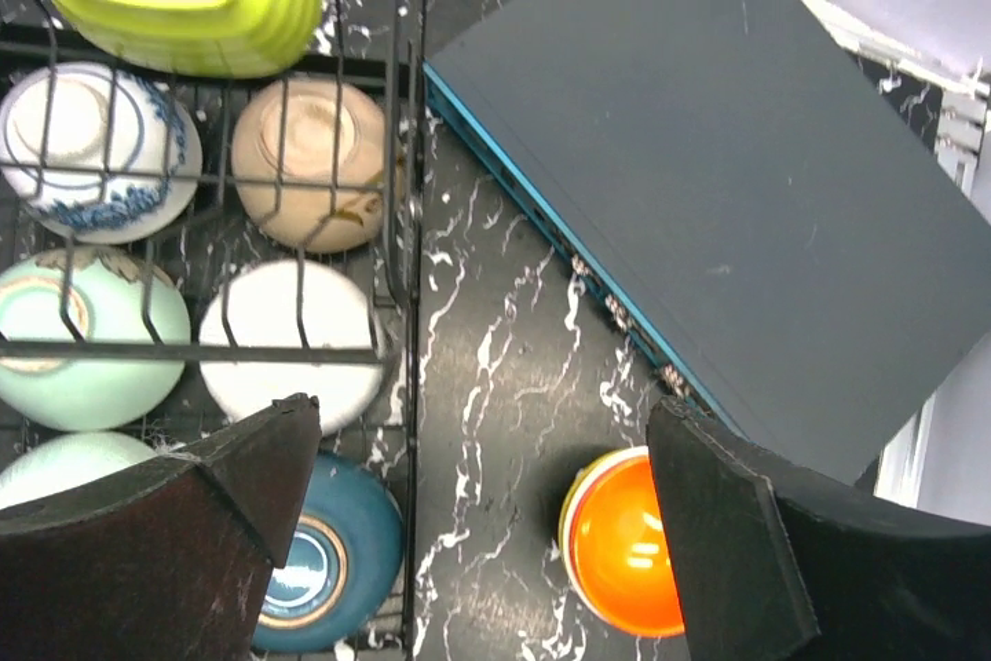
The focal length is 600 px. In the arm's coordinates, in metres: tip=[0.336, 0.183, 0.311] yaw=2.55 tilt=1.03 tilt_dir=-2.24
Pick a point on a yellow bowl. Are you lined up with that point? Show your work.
Yellow bowl: at (567, 503)
Where the gripper would land if it went straight down: (440, 423)
Error right in the image ≈ 0.081 m
Error up in the image ≈ -0.053 m
Image right, in the arm's axes = (cos(yaw), sin(yaw)) = (cos(2.55), sin(2.55)) = (-0.830, 0.558)
Image up, in the arm's axes = (-sin(yaw), cos(yaw)) = (-0.558, -0.830)
Move = error right × image right + error up × image up = 0.081 × (-0.830, 0.558) + (-0.053) × (-0.558, -0.830) = (-0.038, 0.089) m
Target = tip + move = (0.336, 0.183) + (-0.038, 0.089) = (0.298, 0.272) m
Length of the move = √((-0.038)² + 0.089²) = 0.097 m
Lined up (within 0.02 m)? 0.097 ≥ 0.02, so no
